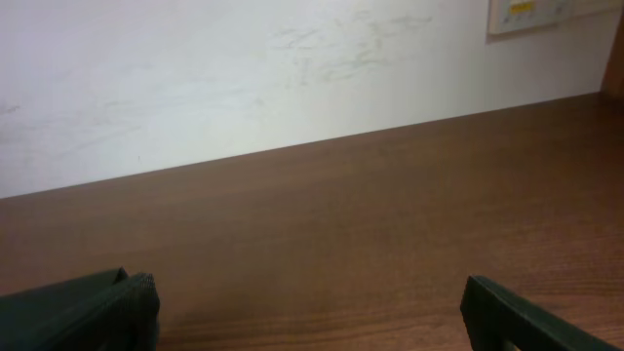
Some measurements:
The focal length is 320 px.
Is the white wall at (293, 78) further back in the scene than the point at (526, 318)? Reply YES or NO.
YES

Compared with the spot at (49, 307), is the point at (555, 263) closer to the camera? Reply YES or NO.
NO

The point at (439, 98) — depth?
0.599 m

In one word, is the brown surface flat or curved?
Flat

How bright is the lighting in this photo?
Fairly dim

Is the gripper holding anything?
No, the gripper is open and there is nothing between its fingers.

